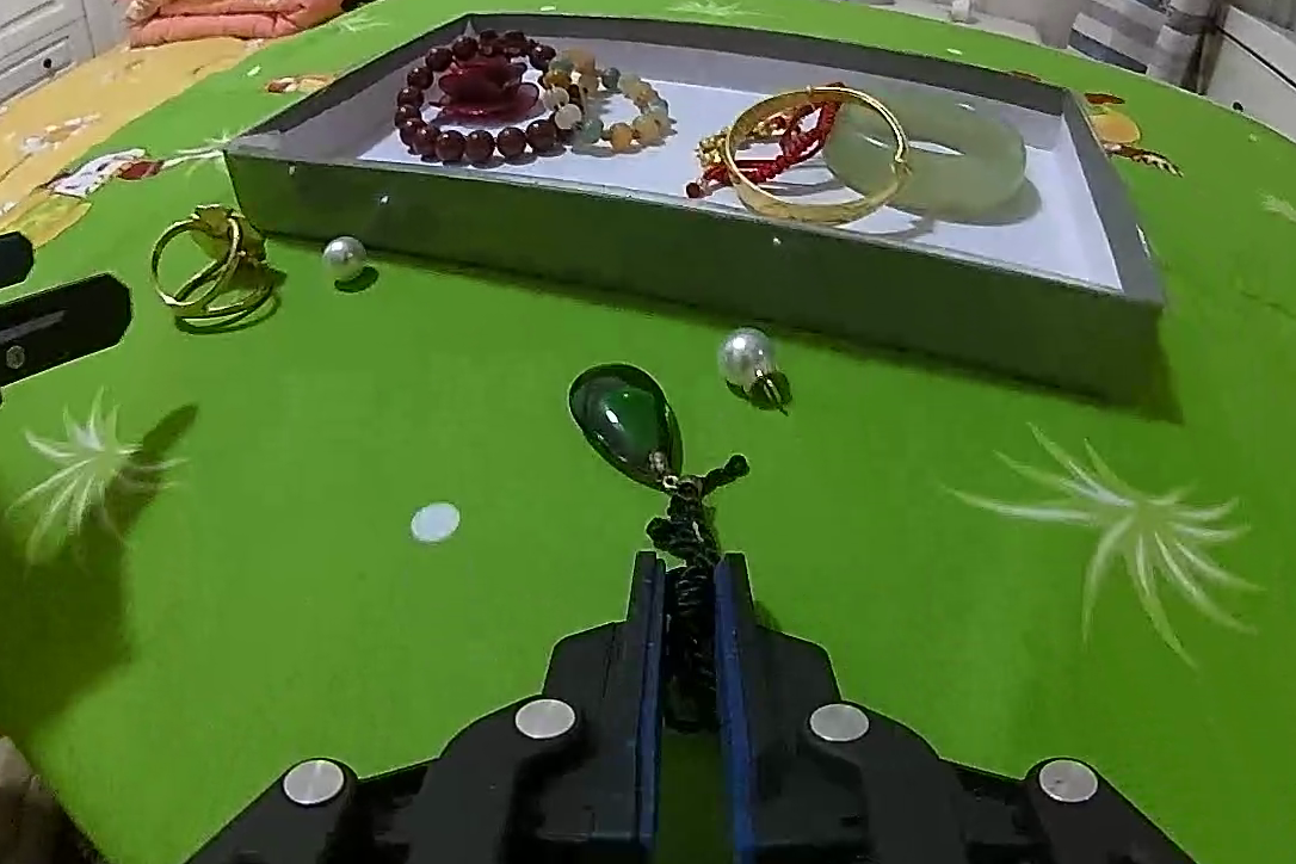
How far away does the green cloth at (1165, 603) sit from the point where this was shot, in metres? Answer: 0.125 metres.
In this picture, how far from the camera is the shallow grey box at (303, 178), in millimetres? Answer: 200 millimetres.
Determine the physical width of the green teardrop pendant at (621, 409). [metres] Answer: 0.019 metres.
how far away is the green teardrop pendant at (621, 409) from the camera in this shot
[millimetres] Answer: 157 millimetres.
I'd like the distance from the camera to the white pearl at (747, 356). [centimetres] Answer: 16.4 centimetres.
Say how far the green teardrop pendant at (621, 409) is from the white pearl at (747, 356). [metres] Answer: 0.031 metres.
